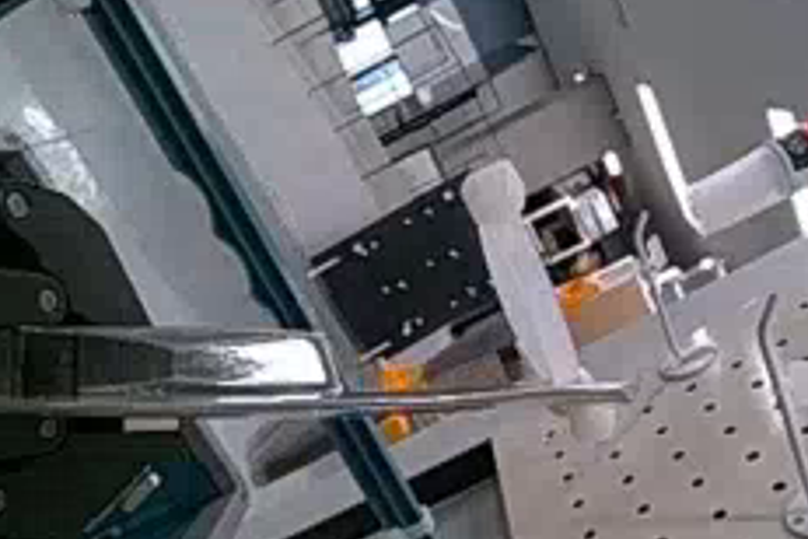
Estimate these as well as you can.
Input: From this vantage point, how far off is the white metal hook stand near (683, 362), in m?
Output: around 0.467 metres
